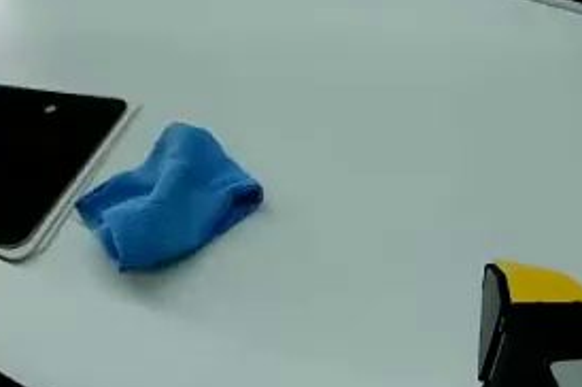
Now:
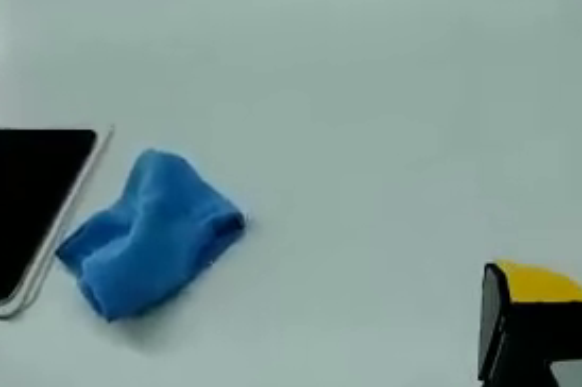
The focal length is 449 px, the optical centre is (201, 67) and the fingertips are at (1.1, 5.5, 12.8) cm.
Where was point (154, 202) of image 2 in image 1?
[179, 166]
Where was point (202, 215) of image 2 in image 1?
[223, 185]
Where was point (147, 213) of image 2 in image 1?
[172, 176]
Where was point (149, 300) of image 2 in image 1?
[166, 256]
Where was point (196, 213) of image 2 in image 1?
[217, 183]
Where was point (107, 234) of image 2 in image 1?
[128, 192]
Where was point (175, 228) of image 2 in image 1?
[195, 194]
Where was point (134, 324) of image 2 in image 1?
[146, 278]
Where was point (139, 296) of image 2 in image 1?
[156, 251]
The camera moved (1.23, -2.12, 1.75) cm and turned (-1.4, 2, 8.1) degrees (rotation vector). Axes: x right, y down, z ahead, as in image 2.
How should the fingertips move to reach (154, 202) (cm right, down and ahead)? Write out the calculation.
Match in image 1: (179, 166)
Lens distortion: small
With the camera's turn undone = (179, 166) rotated by (1.4, -2, -8.1) degrees = (177, 158)
Parallax in y = 158 - 202 = -44 px
Pixels from centre = 158 - 67 = 91 px
Depth = (focal length * move down - pixels from centre * move ahead) / parallax = (449 * (-2.12) - 91 * 1.75) / (-44) = (-951.88 - 159.25) / (-44) = -1111.13 / (-44) = 25.3 cm
Right of the camera ~ -2.7 cm
Down from the camera ~ 7.8 cm
Offset = (right, down, depth) - fingertips = (-2.7, 7.8, 25.3) - (1.1, 5.5, 12.8) = (-3.8, 2.3, 12.5) cm
Between the fingers? no
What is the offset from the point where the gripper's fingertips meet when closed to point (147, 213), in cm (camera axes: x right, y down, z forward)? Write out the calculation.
Match in image 1: (172, 176)
Lens distortion: too large to triangulate
Estimated depth ~ 23.6 cm
Right of the camera ~ -3.0 cm
Down from the camera ~ 8.0 cm
Offset = (right, down, depth) - fingertips = (-3.0, 8.0, 23.6) - (1.1, 5.5, 12.8) = (-4.1, 2.5, 10.8) cm
Between the fingers? no
